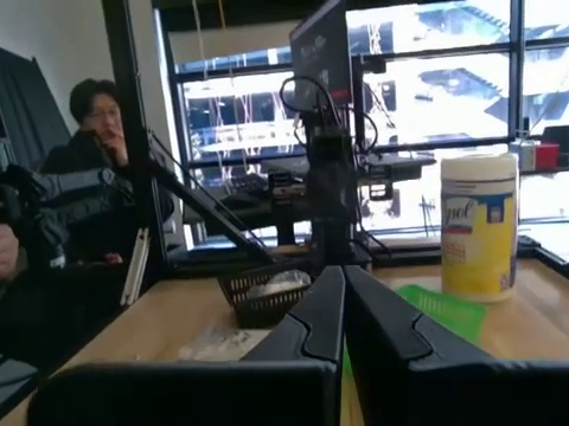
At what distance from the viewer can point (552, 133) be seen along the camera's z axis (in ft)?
7.046

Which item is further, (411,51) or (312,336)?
(411,51)

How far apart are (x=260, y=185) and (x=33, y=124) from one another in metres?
2.197

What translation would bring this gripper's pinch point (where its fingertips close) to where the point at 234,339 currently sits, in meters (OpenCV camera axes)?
(-0.080, 0.138, 0.372)

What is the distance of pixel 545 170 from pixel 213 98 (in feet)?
8.926

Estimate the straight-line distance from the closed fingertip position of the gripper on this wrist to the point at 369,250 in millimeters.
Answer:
655

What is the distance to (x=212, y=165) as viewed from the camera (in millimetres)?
3674

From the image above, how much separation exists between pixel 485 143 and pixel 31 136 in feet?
11.531

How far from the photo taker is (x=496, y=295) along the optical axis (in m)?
0.534

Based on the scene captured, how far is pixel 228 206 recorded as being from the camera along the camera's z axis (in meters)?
1.074

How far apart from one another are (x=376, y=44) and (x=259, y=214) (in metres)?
2.876

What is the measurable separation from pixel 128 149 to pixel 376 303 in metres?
0.732

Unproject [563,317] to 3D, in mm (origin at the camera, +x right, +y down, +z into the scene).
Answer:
(368, 138, 477)

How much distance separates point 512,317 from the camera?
1.615 feet

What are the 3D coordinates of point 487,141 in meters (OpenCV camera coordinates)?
(1.821, -0.642, 3.309)

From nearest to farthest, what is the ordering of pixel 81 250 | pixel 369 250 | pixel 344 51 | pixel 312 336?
pixel 312 336
pixel 369 250
pixel 81 250
pixel 344 51

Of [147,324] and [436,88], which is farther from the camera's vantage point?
[436,88]

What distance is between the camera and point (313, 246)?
2.520 ft

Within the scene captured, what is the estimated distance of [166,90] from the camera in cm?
351.2

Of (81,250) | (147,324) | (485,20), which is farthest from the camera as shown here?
(485,20)

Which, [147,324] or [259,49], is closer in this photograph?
[147,324]

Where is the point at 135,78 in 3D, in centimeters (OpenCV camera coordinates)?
(-26.3, -23.9, 70.0)

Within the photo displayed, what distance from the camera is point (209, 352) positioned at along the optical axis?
1.515 ft

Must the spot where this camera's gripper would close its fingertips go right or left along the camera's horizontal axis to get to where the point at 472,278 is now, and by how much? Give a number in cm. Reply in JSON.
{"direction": "right", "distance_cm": 25.4}

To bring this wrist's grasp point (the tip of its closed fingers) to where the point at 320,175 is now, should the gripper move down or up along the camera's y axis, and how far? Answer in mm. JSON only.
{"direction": "up", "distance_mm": 72}

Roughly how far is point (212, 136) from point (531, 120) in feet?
9.372

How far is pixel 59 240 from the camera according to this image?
2.734 feet
